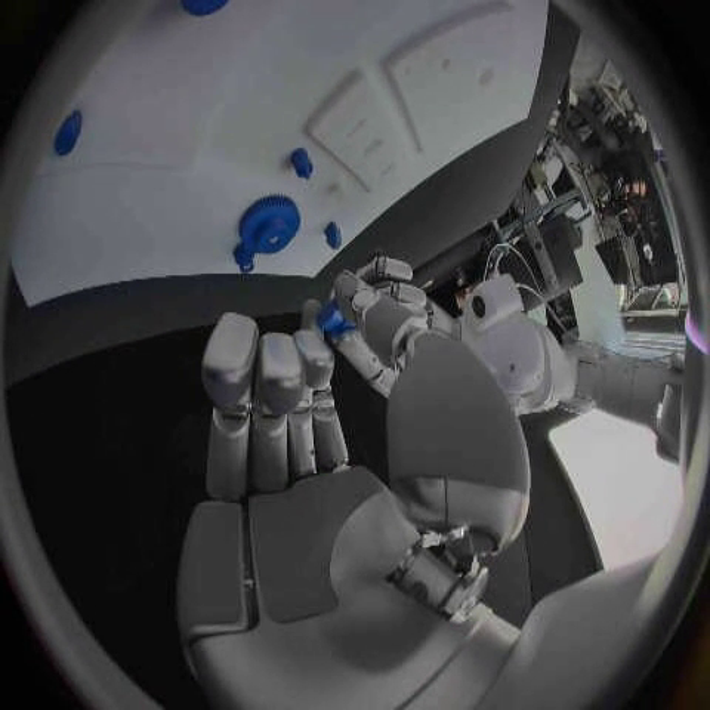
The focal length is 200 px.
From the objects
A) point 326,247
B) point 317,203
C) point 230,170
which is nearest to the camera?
point 230,170

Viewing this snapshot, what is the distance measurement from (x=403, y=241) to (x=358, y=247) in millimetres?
123

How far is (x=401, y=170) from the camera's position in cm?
18.3

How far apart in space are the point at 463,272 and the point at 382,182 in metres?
1.828

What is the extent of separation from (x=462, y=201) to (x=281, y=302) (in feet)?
1.324

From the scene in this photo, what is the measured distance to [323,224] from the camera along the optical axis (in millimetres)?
223

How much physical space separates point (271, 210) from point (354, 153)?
8.2cm

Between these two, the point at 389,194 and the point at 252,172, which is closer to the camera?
the point at 252,172

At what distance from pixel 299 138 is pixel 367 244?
0.244m

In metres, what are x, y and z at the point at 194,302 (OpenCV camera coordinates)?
(-0.212, -0.056, 0.220)

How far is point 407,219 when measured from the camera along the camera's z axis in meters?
0.313

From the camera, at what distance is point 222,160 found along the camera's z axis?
9.5 centimetres

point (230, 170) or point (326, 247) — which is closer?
point (230, 170)

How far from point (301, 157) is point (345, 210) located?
0.105m

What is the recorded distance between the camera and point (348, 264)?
1.252 feet

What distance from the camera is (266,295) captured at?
1.085ft

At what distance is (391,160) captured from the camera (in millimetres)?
162

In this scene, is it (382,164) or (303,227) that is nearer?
(382,164)

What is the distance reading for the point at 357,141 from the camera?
12.7 cm

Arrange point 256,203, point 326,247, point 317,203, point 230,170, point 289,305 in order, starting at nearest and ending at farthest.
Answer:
1. point 230,170
2. point 256,203
3. point 317,203
4. point 326,247
5. point 289,305

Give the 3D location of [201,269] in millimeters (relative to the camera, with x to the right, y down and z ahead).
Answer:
(-161, -74, 175)

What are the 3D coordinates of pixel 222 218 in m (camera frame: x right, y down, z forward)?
(-0.111, -0.095, 0.138)

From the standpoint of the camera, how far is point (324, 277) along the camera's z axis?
1.279 ft
